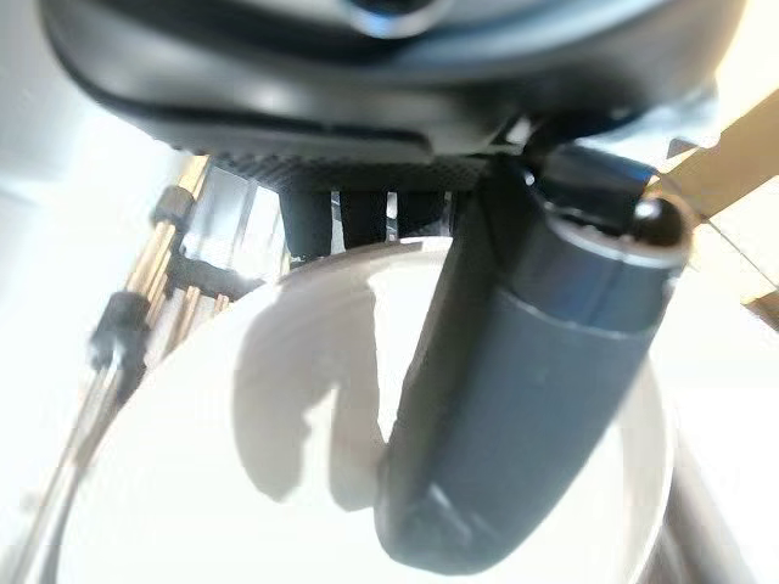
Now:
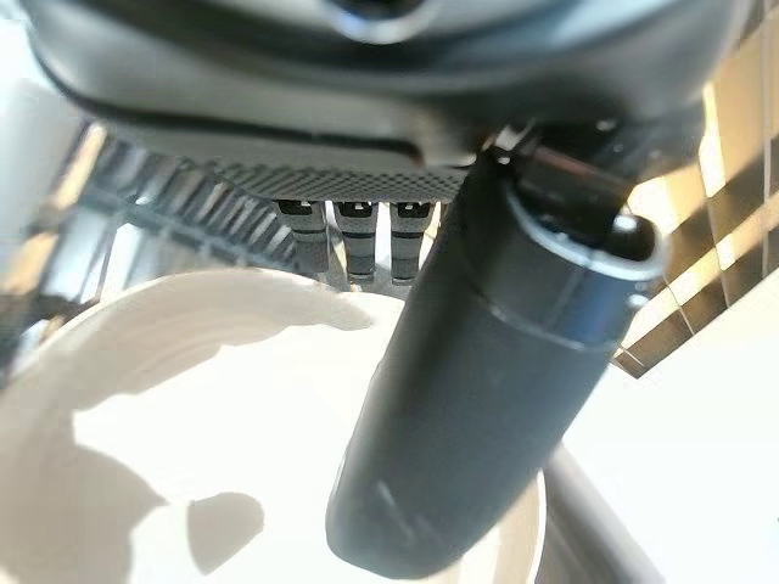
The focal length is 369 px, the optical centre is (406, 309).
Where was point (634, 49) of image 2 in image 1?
on the gripper
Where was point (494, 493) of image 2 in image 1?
on the gripper
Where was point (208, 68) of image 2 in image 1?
on the gripper
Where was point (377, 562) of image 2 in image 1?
on the gripper
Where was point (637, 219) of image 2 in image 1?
on the gripper
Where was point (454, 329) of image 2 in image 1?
on the gripper
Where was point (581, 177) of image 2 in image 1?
on the gripper
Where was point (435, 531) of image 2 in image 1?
on the gripper
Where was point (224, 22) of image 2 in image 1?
on the gripper
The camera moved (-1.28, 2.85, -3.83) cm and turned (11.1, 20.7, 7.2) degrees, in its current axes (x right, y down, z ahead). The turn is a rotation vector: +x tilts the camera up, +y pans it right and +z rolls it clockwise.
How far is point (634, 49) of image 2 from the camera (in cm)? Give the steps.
Same point in image 1: it moves with the camera, so can't triangulate
Depth by eye ≈ 4.2 cm
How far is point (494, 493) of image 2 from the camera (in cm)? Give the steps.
Same point in image 1: it moves with the camera, so can't triangulate
Depth by eye ≈ 6.5 cm
